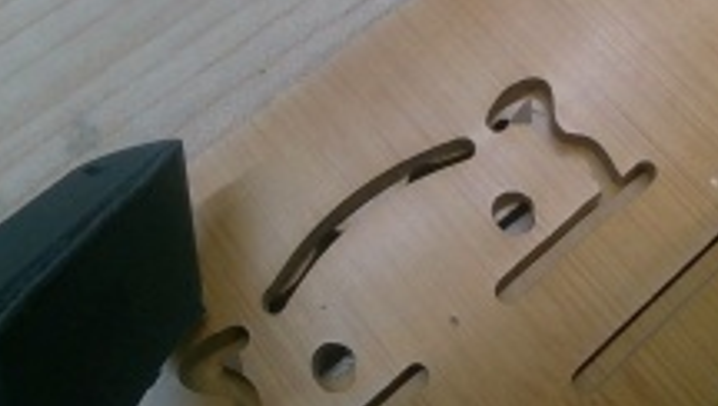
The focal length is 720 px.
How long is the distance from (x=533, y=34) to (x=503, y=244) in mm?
32

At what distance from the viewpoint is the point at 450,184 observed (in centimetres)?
10.2

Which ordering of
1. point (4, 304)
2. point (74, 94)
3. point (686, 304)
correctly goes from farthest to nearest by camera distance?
point (74, 94)
point (686, 304)
point (4, 304)

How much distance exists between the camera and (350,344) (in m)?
0.099

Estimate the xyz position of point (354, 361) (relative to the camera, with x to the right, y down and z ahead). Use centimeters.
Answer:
(0.0, 2.1, 9.9)

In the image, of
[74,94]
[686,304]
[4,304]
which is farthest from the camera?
[74,94]

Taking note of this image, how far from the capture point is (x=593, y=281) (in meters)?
0.096

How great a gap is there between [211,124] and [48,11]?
36mm

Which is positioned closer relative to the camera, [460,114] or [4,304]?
[4,304]

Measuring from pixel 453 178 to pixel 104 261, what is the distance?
48mm

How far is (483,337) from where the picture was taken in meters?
0.096

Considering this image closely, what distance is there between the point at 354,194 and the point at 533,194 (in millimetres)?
25

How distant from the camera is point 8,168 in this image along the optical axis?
4.76 inches

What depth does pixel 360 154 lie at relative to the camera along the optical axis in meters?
0.105

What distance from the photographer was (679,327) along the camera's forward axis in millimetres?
93

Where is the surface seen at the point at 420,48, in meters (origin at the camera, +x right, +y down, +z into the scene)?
(0.009, -0.023, 0.107)

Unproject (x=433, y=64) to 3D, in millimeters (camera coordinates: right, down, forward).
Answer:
(11, -21, 106)

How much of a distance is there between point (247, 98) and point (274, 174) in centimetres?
1.9

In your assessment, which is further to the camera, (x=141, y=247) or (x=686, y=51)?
(x=686, y=51)

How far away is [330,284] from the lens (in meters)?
0.101

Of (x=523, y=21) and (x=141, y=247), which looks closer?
(x=141, y=247)

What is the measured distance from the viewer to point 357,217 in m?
0.103

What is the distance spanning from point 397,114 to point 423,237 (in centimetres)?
1.8
